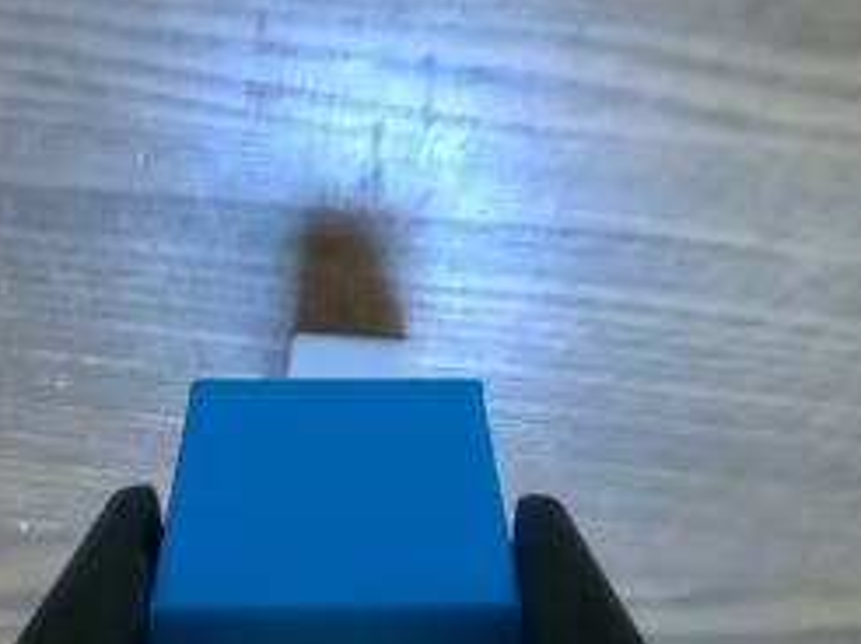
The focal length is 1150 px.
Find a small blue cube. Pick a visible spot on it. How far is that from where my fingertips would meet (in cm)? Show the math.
Where the fingertips would meet: pixel (351, 532), depth ≈ 9.9 cm
Small blue cube: pixel (334, 593), depth ≈ 7.8 cm
Forward = object depth - fingertip depth = 7.8 - 9.9 = -2.1 cm
Right of the fingertips ≈ -0.1 cm
Down from the fingertips ≈ -0.2 cm
Straight-line distance = sqrt(forward^2 + right^2 + down^2) = sqrt((-2.1)^2 + (-0.1)^2 + (-0.2)^2) = 2.1 cm
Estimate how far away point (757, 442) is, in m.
0.263
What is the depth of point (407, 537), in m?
0.083
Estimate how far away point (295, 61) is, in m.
0.234
